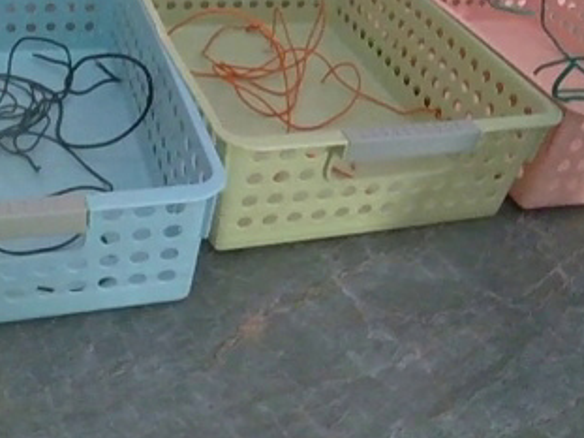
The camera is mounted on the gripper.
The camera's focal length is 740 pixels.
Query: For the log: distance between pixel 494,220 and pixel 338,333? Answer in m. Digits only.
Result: 0.154
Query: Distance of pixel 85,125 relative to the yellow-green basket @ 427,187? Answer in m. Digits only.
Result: 0.222
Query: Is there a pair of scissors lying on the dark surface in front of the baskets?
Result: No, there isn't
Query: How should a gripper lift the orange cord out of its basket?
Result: Pinch a loose loop and lift slowly so it doesn't snag in the basket's holes.
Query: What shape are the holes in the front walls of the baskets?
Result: Round or oval
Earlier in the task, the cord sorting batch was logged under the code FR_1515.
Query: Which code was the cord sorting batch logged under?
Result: The cord sorting batch was logged under FR_1515.
